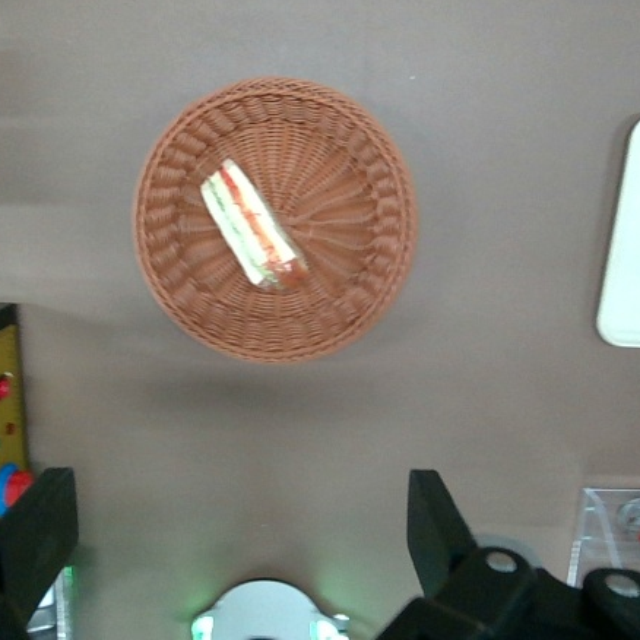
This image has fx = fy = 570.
the round reddish-brown woven wicker basket_width: 29 cm
